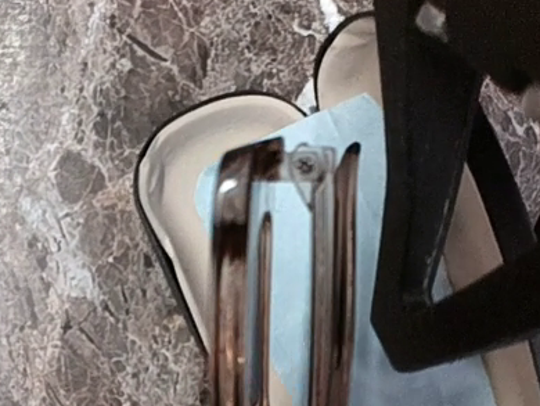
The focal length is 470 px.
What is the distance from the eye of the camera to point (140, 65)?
152 millimetres

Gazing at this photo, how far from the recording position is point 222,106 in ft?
0.451

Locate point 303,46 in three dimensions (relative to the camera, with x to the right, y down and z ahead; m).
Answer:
(0.012, -0.057, 0.166)

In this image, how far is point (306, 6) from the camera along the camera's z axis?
16.7 centimetres

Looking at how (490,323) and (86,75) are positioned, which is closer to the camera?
(490,323)

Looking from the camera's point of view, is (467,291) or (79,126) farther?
(79,126)

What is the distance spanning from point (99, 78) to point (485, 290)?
13.4cm

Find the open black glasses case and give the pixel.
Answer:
(171, 179)

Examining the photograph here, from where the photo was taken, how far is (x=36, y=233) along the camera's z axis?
140mm

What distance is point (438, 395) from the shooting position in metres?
0.111

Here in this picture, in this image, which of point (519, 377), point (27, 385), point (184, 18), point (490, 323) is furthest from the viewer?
point (184, 18)

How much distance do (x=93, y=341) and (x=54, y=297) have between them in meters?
0.019

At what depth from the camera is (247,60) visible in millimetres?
160

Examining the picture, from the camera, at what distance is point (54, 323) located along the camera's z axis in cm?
13.9

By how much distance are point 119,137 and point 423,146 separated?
10.4cm

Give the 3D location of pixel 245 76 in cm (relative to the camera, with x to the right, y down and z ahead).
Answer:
(-0.8, -4.3, 16.0)

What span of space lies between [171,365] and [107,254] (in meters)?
0.042

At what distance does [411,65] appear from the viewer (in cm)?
6.9
